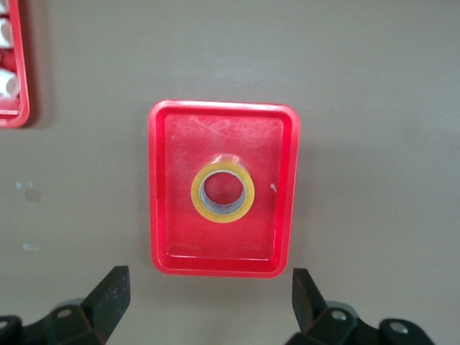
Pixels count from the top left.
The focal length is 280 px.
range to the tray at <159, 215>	52.4 cm
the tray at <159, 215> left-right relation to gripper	Left
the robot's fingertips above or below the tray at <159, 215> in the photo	Below
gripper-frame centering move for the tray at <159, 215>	Left: 12.3 cm / down: 6.0 cm
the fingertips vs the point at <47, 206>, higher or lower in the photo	Lower
